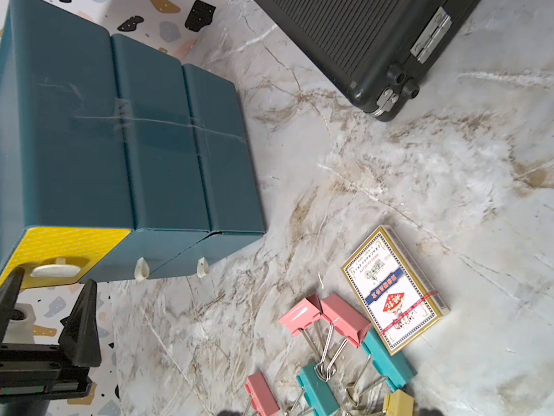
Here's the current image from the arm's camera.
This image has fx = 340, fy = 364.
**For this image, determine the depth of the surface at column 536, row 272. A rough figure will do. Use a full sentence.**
The distance from the camera to the surface at column 536, row 272 is 21 cm.

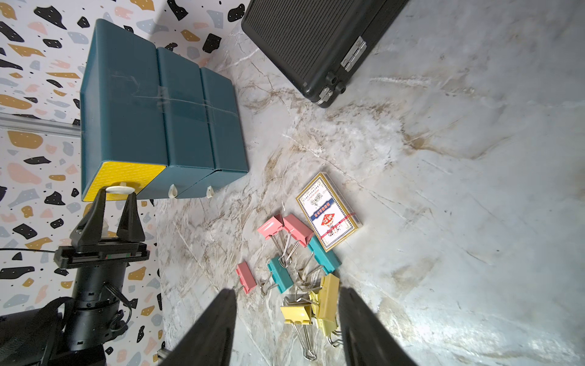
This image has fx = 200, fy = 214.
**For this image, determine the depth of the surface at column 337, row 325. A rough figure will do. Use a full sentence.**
The distance from the camera to the surface at column 337, row 325 is 29 cm.

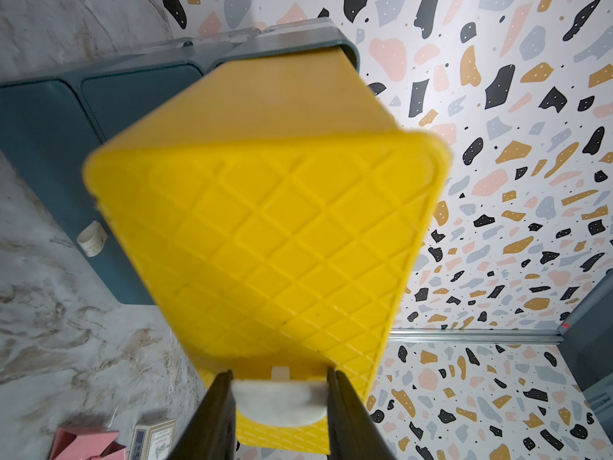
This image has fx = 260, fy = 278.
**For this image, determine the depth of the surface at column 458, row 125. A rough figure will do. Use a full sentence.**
The distance from the camera to the surface at column 458, row 125 is 49 cm.

